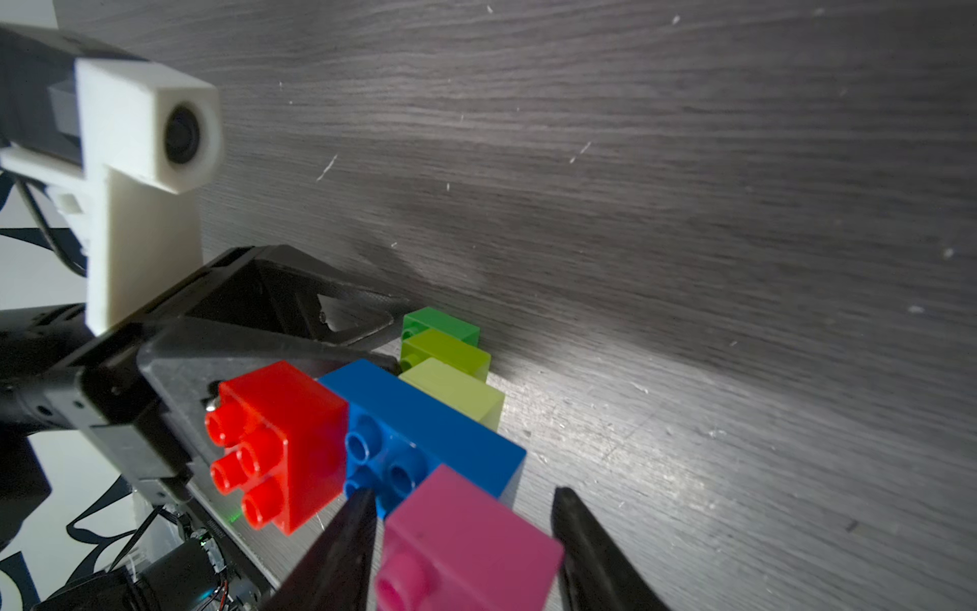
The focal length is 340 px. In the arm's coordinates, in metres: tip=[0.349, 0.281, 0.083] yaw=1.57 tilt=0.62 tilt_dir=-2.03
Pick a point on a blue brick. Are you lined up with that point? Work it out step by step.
Blue brick: at (408, 434)
Where the gripper would land if it went straight down: (558, 404)
Gap right in the image ≈ -0.014 m
Gap up in the image ≈ 0.021 m (measured in the arm's xy plane; from this camera angle, the point appears below the landing spot)
Image right, in the arm's axes = (cos(yaw), sin(yaw)) = (cos(1.57), sin(1.57)) = (0.001, 1.000)
Image up, in the arm's axes = (-sin(yaw), cos(yaw)) = (-1.000, 0.001)
Move = gap right * image right + gap up * image up = -0.014 * (0.001, 1.000) + 0.021 * (-1.000, 0.001) = (-0.021, -0.014) m
New position = tip + move = (0.349, 0.281) + (-0.021, -0.014) = (0.328, 0.267) m
Distance to move = sqrt((-0.021)^2 + (-0.014)^2) = 0.025 m
Lined up (within 0.02 m)? 0.025 >= 0.02, so no
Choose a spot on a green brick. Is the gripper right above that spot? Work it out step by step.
Green brick: at (456, 389)
Where the gripper would land if it went straight down: (558, 404)
Gap right in the image ≈ -0.018 m
Gap up in the image ≈ 0.022 m
Image right, in the arm's axes = (cos(yaw), sin(yaw)) = (cos(1.57), sin(1.57)) = (0.001, 1.000)
Image up, in the arm's axes = (-sin(yaw), cos(yaw)) = (-1.000, 0.001)
Move = gap right * image right + gap up * image up = -0.018 * (0.001, 1.000) + 0.022 * (-1.000, 0.001) = (-0.022, -0.018) m
New position = tip + move = (0.349, 0.281) + (-0.022, -0.018) = (0.327, 0.263) m
Distance to move = sqrt((-0.022)^2 + (-0.018)^2) = 0.028 m
Lined up (within 0.02 m)? 0.028 >= 0.02, so no
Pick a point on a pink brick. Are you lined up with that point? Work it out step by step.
Pink brick: at (466, 556)
Where the gripper would land if it went straight down: (558, 404)
Gap right in the image ≈ 0.014 m (measured in the arm's xy plane; from this camera angle, the point appears left of the landing spot)
Gap up in the image ≈ 0.013 m (measured in the arm's xy plane; from this camera angle, the point appears below the landing spot)
Image right, in the arm's axes = (cos(yaw), sin(yaw)) = (cos(1.57), sin(1.57)) = (0.001, 1.000)
Image up, in the arm's axes = (-sin(yaw), cos(yaw)) = (-1.000, 0.001)
Move = gap right * image right + gap up * image up = 0.014 * (0.001, 1.000) + 0.013 * (-1.000, 0.001) = (-0.013, 0.014) m
New position = tip + move = (0.349, 0.281) + (-0.013, 0.014) = (0.336, 0.295) m
Distance to move = sqrt((-0.013)^2 + 0.014^2) = 0.019 m
Lined up (within 0.02 m)? 0.019 < 0.02, so yes
